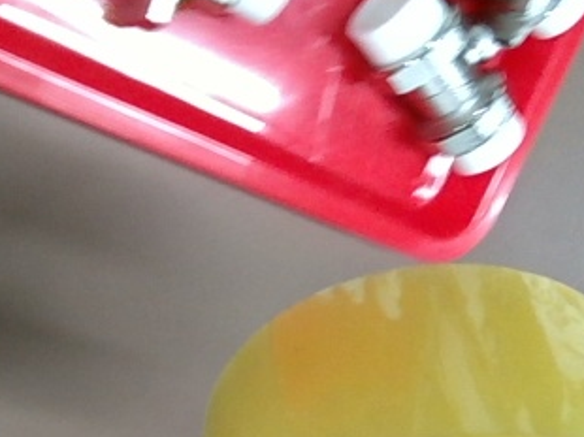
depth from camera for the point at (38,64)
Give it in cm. 30.7 cm.
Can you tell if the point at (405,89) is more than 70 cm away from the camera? Nope.
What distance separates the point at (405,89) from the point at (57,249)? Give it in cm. 18.4 cm.
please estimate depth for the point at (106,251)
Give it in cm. 35.3 cm.
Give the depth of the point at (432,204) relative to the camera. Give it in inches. 16.9 in.
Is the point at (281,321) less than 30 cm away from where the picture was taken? Yep.
